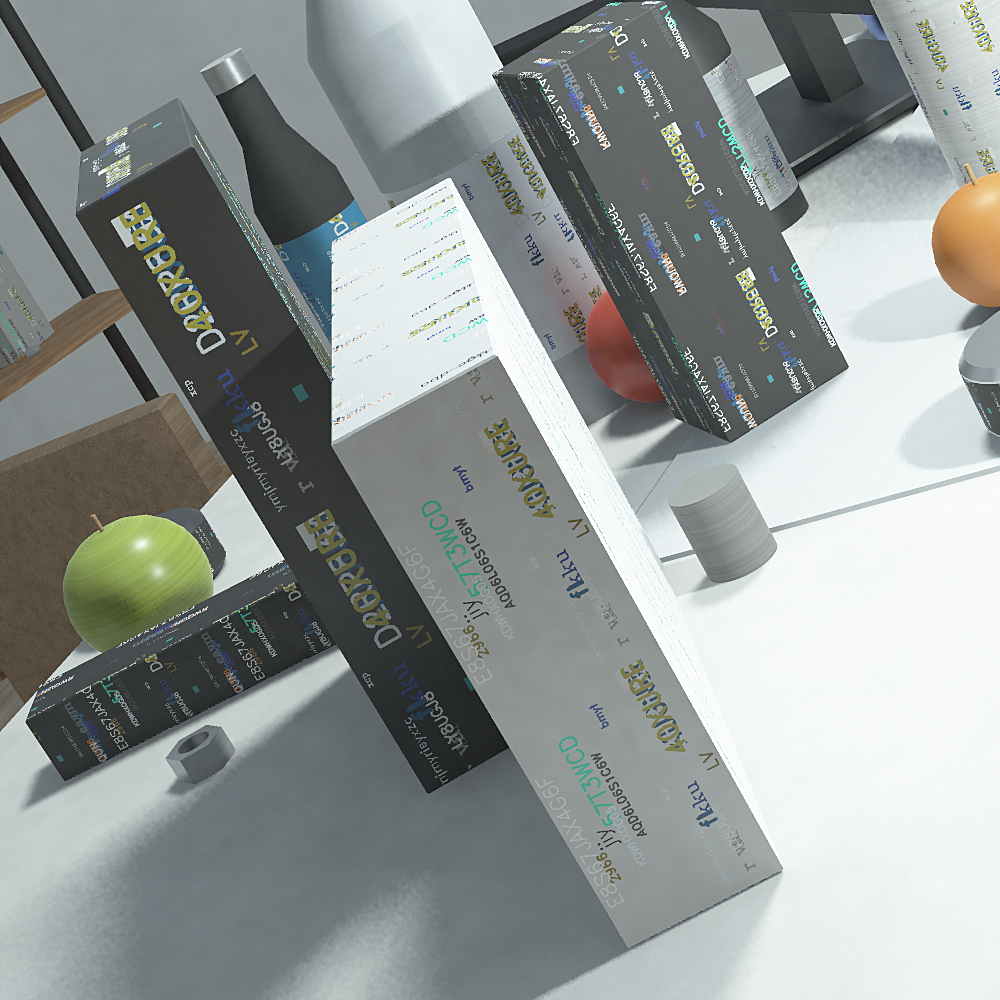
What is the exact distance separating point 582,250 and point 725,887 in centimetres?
54.8

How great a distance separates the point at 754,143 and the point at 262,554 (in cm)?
37.1

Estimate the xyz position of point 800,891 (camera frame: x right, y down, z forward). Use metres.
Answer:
(0.094, 0.122, 0.734)

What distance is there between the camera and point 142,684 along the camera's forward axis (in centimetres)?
114.8

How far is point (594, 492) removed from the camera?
0.807 m

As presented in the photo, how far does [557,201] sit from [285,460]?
0.380m

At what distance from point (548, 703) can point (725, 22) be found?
3.535m

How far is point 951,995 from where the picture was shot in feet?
2.125

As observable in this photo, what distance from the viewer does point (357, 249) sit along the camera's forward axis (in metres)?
0.928

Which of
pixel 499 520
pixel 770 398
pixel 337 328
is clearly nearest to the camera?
pixel 499 520

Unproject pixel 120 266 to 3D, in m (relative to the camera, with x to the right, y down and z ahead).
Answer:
(-0.139, -0.085, 0.863)

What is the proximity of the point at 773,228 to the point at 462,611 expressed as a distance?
17.03 inches

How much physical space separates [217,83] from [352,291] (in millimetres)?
634

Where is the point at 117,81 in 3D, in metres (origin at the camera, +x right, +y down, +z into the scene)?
(-0.689, -0.754, 4.250)

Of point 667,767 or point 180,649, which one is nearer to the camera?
point 667,767

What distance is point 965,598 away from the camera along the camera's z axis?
0.853 m

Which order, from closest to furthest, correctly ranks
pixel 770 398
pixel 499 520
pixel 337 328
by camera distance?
pixel 499 520
pixel 337 328
pixel 770 398

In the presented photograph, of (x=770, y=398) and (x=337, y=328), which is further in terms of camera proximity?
(x=770, y=398)

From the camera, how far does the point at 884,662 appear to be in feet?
2.758

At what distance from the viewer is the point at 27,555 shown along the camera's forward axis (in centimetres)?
264.9

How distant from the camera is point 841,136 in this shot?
1.461 meters

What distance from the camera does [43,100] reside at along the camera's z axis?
14.022 ft
